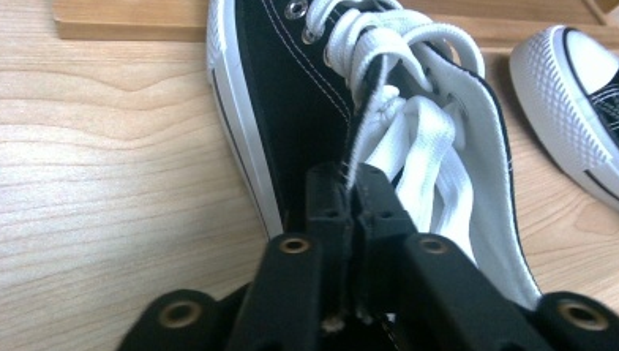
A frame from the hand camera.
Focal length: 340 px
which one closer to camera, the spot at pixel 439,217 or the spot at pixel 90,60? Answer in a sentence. That's the spot at pixel 439,217.
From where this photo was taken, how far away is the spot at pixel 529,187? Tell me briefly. Estimated at 0.209 m.
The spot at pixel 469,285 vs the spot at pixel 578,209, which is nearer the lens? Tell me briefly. The spot at pixel 469,285, I think.
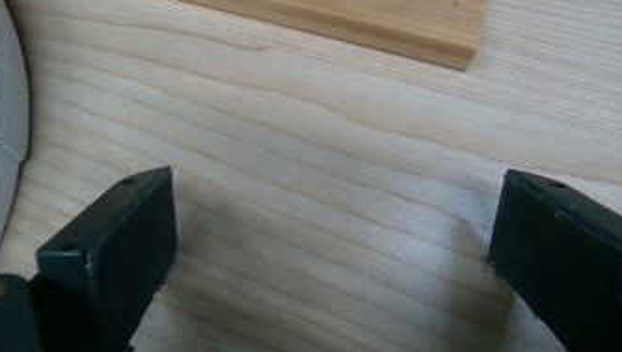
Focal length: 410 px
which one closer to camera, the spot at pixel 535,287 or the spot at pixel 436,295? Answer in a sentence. That's the spot at pixel 535,287.
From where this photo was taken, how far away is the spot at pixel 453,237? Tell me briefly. Estimated at 0.107 m.
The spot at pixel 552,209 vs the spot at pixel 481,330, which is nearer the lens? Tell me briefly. The spot at pixel 552,209, I think.
